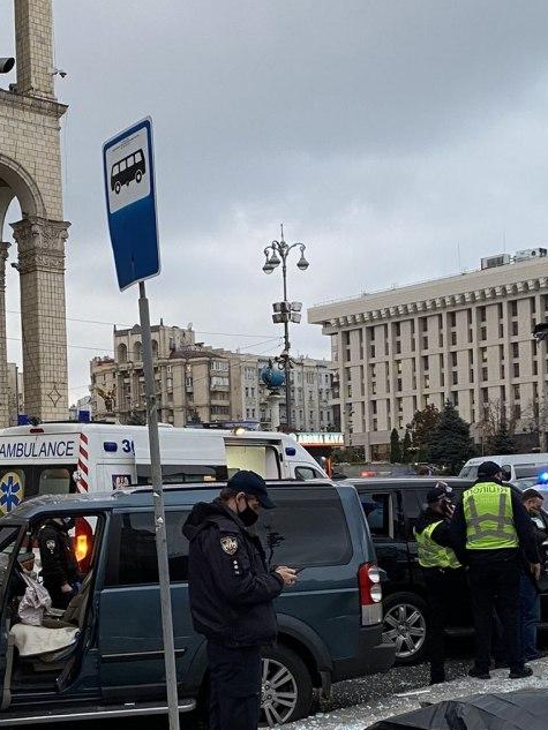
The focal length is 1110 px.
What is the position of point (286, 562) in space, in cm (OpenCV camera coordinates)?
(10, 149, 822)

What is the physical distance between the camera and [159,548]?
6.18 m

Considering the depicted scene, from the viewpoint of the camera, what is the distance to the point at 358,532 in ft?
27.9

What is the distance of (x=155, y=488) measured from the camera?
20.8ft

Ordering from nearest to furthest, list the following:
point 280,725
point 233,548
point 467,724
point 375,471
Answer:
point 233,548 → point 467,724 → point 280,725 → point 375,471

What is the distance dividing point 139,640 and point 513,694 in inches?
99.3

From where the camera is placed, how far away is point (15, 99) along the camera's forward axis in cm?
4624

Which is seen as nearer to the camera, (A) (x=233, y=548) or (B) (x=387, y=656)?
(A) (x=233, y=548)

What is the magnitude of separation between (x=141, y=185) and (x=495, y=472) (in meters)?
4.62

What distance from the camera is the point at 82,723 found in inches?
328

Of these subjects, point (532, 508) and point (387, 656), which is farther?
point (532, 508)

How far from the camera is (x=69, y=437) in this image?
47.8ft

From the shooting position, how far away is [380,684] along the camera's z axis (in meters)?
9.62

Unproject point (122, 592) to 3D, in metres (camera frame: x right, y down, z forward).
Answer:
(-1.04, 1.56, 7.44)

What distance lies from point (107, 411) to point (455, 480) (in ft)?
82.6

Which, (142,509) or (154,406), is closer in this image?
(154,406)

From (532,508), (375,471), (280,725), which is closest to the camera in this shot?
(280,725)

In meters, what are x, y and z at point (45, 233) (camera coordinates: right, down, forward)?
(-9.67, -5.50, 47.36)

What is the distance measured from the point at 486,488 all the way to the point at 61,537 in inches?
141

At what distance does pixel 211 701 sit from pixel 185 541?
8.87 ft

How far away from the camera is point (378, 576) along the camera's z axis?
826 cm

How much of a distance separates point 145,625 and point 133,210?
9.26 feet

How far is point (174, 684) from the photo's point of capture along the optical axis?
6.13 metres
